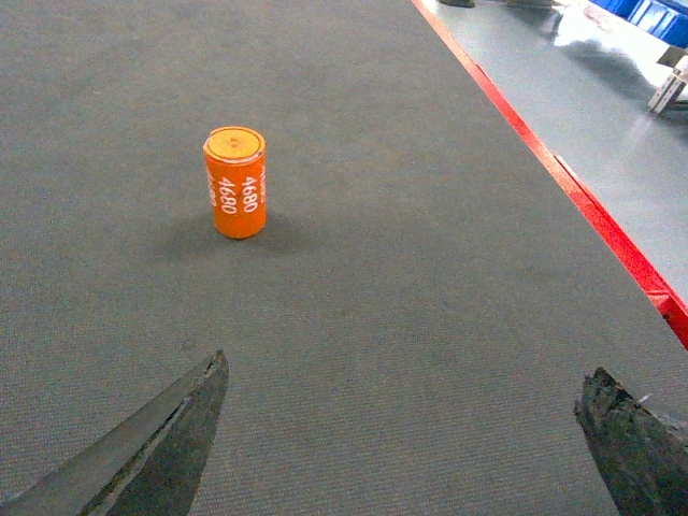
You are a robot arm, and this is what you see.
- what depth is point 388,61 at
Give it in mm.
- Somewhere near 654 mm.
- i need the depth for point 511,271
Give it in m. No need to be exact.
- 0.37 m or so.
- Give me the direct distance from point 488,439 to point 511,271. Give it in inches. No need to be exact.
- Close to 6 in.
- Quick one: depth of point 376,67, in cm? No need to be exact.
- It's about 63 cm away.
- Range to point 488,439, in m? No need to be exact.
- Close to 0.26 m.
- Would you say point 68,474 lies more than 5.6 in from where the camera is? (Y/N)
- N
